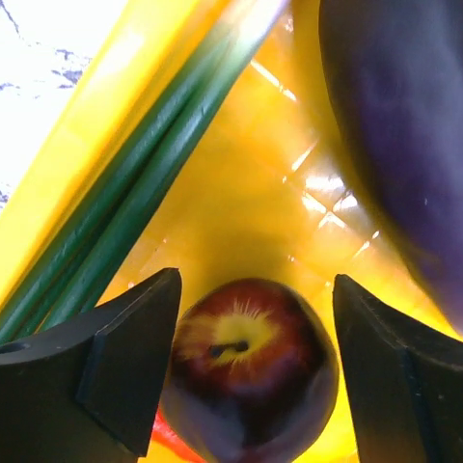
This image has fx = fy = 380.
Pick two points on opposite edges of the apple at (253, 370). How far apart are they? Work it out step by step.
True span ≈ 5.8 cm
Edge pixels: (168, 370), (338, 370)
Apparent span = 338 - 168 = 170 px
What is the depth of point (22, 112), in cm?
14.0
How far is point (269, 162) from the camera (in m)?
0.157
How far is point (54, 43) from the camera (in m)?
0.131
